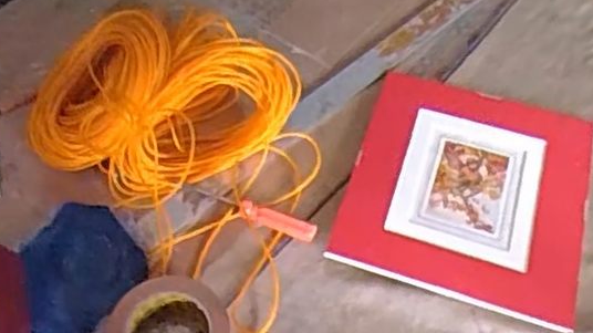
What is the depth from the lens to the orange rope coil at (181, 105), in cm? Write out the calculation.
Opposite edges: (30, 107), (296, 105)
Physical size parallel to the image plane ≈ 30.5 cm
Apparent size = √((296 - 30)² + (107 - 105)²) = 266 px
Focal length ≈ 730 px
Distance from the camera = focal length · physical size / apparent size = 730 · 30.5 / 266 = 83.7 cm
